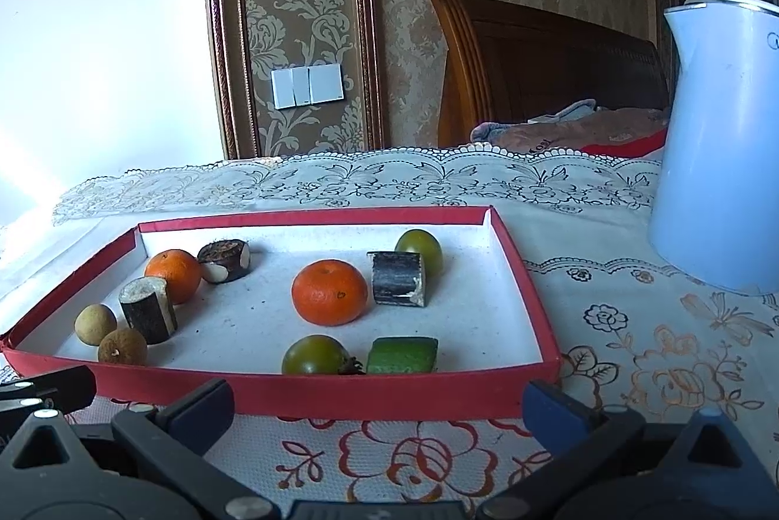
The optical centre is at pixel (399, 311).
[request] What is the camera-relative position of the light blue kettle, in millimeters, with the axes x right, y up, z backward?
[reply] 268, 94, -233
